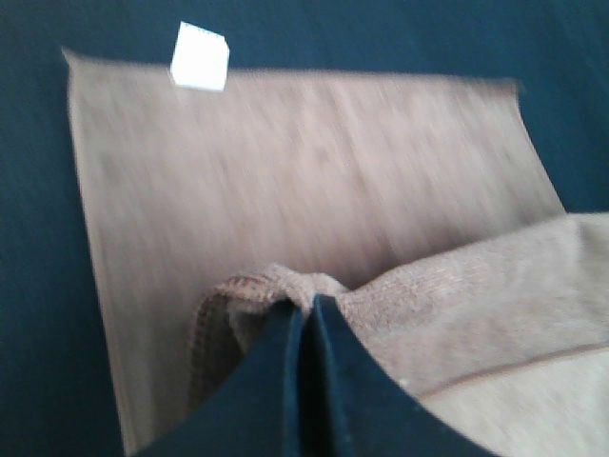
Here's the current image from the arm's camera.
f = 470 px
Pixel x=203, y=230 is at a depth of 23.6 cm.
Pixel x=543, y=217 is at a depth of 34.7 cm.
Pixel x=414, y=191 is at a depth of 30.6 cm.
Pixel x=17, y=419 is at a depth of 17.6 cm.
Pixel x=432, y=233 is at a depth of 29.7 cm.
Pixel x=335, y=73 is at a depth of 32.1 cm.
